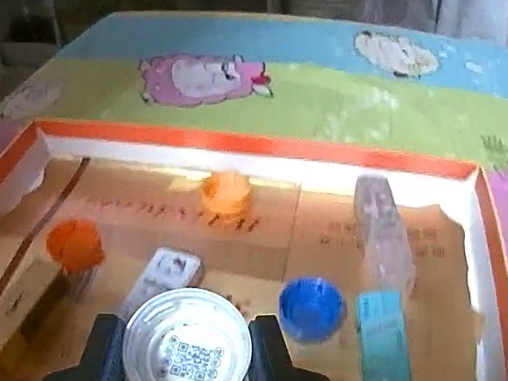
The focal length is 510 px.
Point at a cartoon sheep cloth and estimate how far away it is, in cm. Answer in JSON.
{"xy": [200, 77], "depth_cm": 45.0}
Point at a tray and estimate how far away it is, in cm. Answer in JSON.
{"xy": [489, 243], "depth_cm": 23.9}
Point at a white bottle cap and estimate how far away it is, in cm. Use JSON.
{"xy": [188, 349], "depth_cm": 11.6}
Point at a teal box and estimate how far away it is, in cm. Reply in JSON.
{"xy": [383, 350], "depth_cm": 20.8}
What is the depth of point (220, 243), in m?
0.284
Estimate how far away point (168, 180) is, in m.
0.333
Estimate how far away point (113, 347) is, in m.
0.108
